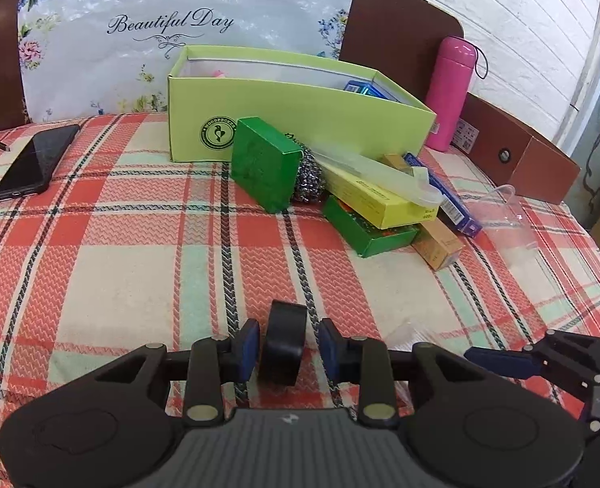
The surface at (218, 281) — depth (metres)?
Estimated at 0.187 metres.
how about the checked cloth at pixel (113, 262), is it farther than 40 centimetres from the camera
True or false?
false
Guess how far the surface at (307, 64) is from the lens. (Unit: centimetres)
That's 36.4 centimetres.
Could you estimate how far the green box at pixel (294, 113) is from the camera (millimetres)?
It's roughly 261 millimetres from the lens.
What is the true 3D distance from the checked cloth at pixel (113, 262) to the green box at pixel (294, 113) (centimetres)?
I get 20.1 centimetres.
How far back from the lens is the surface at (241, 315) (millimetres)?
174 millimetres or so.
